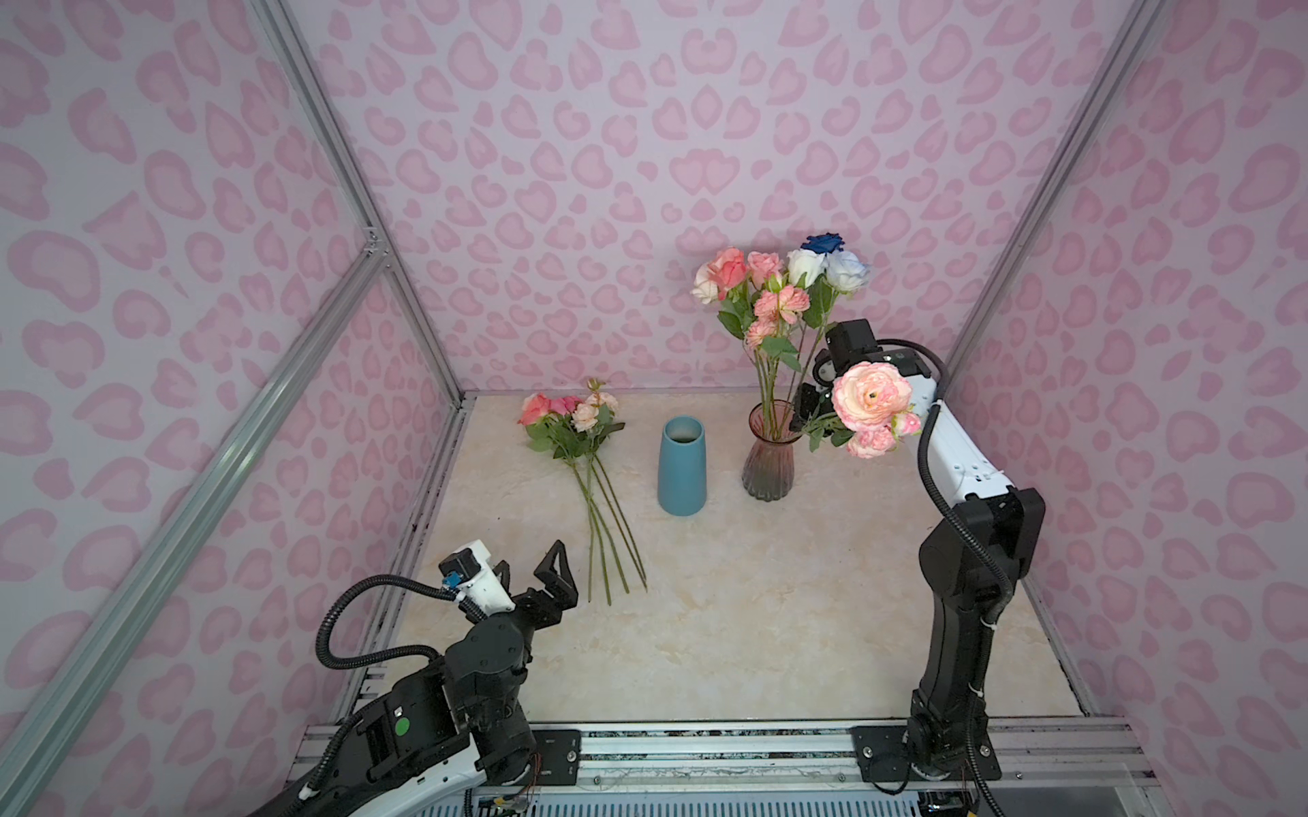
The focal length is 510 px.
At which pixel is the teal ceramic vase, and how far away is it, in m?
(682, 471), 0.933 m
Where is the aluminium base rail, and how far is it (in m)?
(567, 769), 0.734 m
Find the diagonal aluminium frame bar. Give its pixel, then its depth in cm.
(160, 563), 52.7 cm
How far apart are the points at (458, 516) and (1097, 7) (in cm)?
131.7
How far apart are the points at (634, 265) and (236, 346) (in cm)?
64.8
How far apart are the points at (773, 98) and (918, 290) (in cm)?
49.0
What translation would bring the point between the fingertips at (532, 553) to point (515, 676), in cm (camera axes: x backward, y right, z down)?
18.7, 3.5, 8.0
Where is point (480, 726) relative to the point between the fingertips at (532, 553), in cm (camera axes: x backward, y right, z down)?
4.9, -5.2, 20.9
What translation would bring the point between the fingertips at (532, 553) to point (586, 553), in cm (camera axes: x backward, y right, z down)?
-24.8, 3.2, 5.9
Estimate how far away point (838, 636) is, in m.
0.870
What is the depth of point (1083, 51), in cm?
75.1
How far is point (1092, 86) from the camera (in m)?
0.780
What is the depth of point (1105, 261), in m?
0.810
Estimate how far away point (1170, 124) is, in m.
0.697
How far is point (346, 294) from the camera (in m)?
0.836
